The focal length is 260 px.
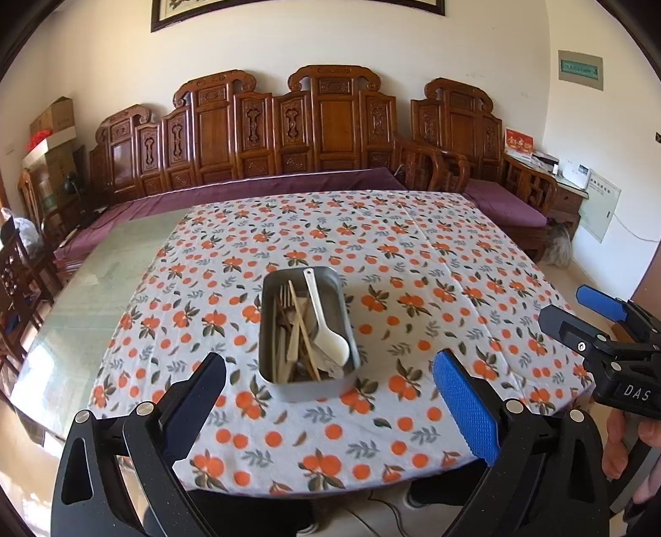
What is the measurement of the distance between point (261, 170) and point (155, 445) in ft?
4.87

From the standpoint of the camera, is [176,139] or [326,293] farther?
[176,139]

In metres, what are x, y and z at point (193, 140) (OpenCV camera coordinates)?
(-0.800, -0.761, 1.234)

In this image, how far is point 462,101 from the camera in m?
1.24

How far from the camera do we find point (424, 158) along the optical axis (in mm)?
1010

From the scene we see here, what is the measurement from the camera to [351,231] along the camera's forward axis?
24.90 inches

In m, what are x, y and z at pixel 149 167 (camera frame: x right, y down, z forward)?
(-1.140, -0.656, 1.247)

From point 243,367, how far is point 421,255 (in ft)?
1.40

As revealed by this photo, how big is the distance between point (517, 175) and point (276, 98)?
1532 mm

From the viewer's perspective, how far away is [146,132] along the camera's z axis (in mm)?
1155

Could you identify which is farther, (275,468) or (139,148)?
(139,148)

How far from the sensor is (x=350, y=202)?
773 millimetres

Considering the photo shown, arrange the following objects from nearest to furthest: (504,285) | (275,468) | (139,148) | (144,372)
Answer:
1. (275,468)
2. (144,372)
3. (504,285)
4. (139,148)

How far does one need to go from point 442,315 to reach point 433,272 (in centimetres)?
12.2

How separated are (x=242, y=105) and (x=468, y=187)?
1322mm

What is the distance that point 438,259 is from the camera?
1.779ft

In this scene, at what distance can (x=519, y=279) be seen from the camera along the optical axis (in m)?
0.49

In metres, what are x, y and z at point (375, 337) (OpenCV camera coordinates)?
(0.069, 0.105, 0.383)

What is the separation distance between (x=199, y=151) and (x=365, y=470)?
160.6 centimetres

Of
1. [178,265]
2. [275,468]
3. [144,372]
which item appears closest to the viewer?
[275,468]

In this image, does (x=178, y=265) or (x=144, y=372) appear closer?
(x=144, y=372)

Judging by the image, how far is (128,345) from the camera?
34.7cm

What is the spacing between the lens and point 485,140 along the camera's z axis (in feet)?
4.41
